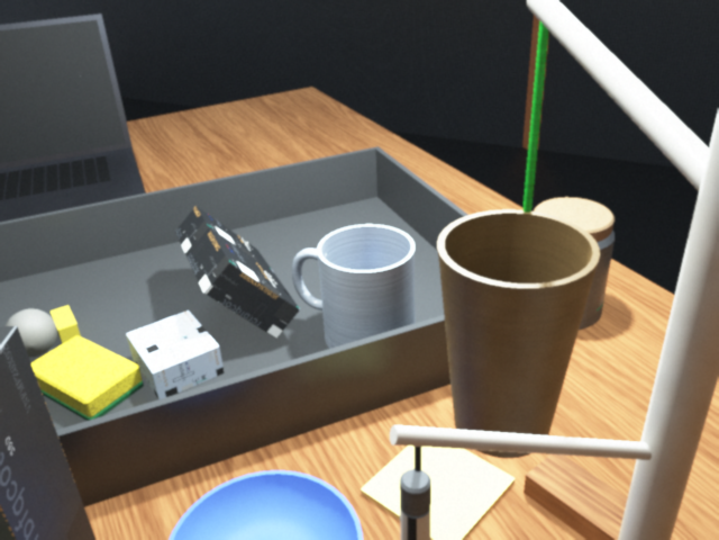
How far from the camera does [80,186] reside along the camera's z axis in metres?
1.03

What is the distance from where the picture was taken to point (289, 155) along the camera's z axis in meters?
1.13

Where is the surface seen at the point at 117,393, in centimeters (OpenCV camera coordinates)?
(-21.7, 11.0, 61.4)

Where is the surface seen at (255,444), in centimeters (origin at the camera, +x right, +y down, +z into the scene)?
(-8.6, 14.5, 56.7)

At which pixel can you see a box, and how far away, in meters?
[235, 273], 0.627 meters

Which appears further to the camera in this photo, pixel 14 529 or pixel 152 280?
pixel 152 280

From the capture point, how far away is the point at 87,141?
44.78 inches

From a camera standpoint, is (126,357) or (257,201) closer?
(126,357)

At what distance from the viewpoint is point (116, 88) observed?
3.726 ft

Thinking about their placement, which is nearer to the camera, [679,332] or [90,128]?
[679,332]

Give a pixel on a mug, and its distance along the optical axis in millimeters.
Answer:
[358,291], 616 millimeters

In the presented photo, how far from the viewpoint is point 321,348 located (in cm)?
67.9

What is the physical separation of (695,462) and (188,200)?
2.058 feet

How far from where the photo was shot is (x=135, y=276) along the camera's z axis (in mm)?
814

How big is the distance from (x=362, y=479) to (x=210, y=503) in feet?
0.39

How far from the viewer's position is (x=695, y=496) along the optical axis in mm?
510

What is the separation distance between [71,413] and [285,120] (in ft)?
2.61

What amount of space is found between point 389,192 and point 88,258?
396 mm

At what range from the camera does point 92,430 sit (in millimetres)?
496

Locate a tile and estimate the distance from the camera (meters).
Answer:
(453, 488), 0.520 meters

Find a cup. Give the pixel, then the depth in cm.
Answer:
(512, 322), 28.7 cm
